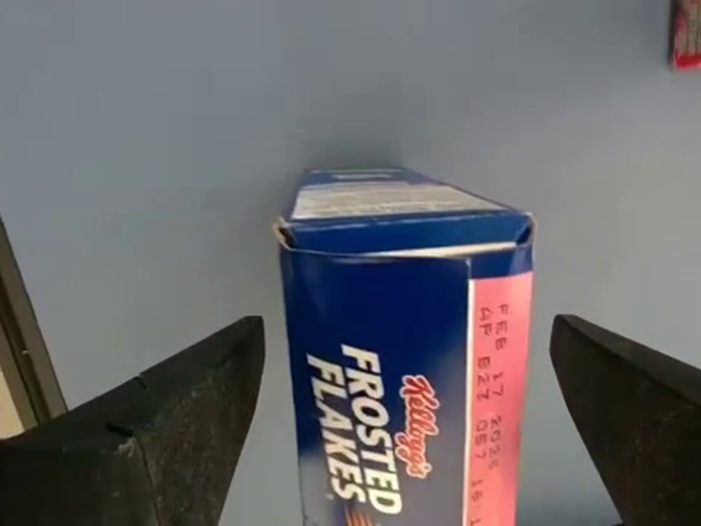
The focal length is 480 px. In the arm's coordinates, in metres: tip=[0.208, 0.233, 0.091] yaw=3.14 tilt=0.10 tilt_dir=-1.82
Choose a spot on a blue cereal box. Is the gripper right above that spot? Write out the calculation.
Blue cereal box: at (409, 253)
Going straight down, the gripper lands at: (419, 340)
Error right in the image ≈ -0.006 m
Error up in the image ≈ 0.027 m
Image right, in the arm's axes = (cos(yaw), sin(yaw)) = (cos(3.14), sin(3.14)) = (-1.000, 0.002)
Image up, in the arm's axes = (-sin(yaw), cos(yaw)) = (-0.002, -1.000)
Move = error right × image right + error up × image up = -0.006 × (-1.000, 0.002) + 0.027 × (-0.002, -1.000) = (0.006, -0.027) m
Goal = tip + move = (0.208, 0.233) + (0.006, -0.027) = (0.214, 0.206) m
Distance to move = √(0.006² + (-0.027)²) = 0.028 m
Lined up (within 0.02 m)? 0.028 ≥ 0.02, so no
